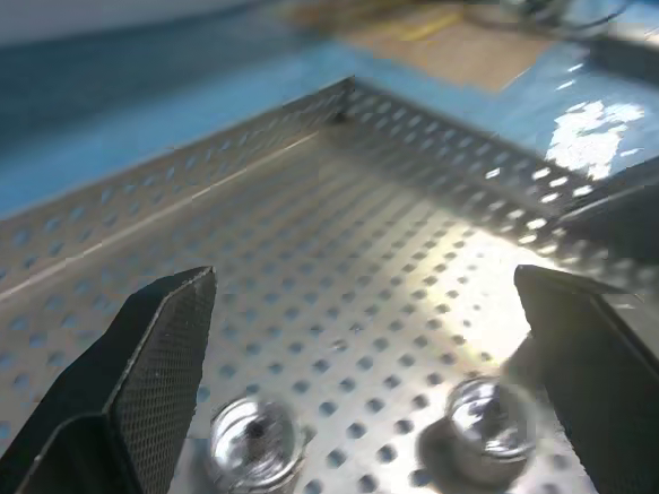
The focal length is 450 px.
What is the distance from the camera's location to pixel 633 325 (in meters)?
0.069

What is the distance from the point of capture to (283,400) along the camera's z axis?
0.182 metres

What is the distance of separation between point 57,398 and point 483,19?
2.561 feet

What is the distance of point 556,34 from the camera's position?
67.1cm

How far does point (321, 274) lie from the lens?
238 millimetres

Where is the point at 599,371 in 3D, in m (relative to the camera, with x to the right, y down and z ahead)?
(0.044, 0.020, 0.073)

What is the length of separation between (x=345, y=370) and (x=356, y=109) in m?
0.241

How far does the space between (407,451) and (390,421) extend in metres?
0.013

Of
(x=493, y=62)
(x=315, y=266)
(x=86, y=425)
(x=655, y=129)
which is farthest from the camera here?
(x=493, y=62)

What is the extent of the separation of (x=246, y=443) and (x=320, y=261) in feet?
0.362

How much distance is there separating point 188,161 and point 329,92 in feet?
0.473

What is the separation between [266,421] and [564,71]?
1.902 ft

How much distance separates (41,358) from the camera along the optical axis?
179mm

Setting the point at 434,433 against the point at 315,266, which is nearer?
the point at 434,433

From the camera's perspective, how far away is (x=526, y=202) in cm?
31.5

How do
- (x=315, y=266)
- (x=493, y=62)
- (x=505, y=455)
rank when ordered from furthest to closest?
1. (x=493, y=62)
2. (x=315, y=266)
3. (x=505, y=455)

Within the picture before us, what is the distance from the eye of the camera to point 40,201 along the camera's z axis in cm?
19.8

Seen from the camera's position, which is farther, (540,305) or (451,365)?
(451,365)

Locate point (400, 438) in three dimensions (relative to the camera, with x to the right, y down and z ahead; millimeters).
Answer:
(28, 76, 177)

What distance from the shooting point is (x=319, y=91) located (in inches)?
13.41

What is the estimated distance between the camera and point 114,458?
60 millimetres

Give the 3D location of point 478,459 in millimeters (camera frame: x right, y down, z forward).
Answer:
(56, 79, 167)

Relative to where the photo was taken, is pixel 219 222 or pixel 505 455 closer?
pixel 505 455
